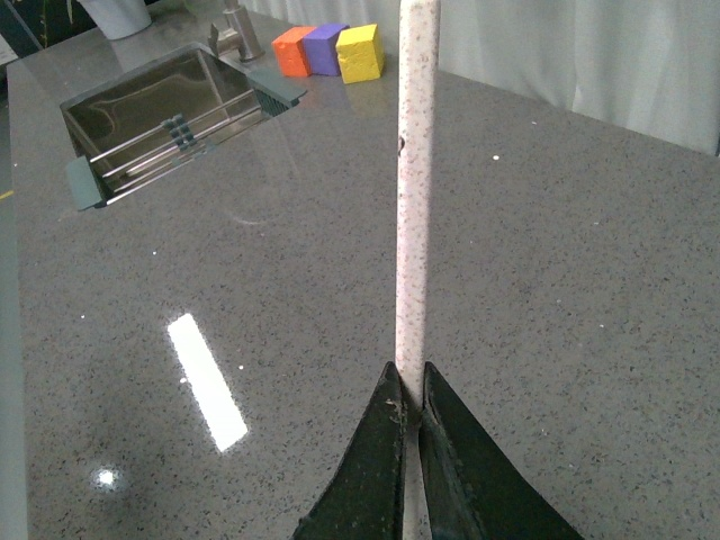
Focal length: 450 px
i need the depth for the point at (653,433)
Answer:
10.5 in
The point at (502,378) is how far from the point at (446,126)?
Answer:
14.4 in
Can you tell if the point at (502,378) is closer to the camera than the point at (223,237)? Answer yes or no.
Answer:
Yes
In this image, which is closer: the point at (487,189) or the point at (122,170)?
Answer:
The point at (487,189)
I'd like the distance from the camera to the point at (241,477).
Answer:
12.2 in
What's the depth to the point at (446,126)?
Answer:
22.5 in
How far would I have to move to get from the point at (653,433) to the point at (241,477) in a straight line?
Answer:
10.5 in
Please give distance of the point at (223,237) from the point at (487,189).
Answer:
11.8 in
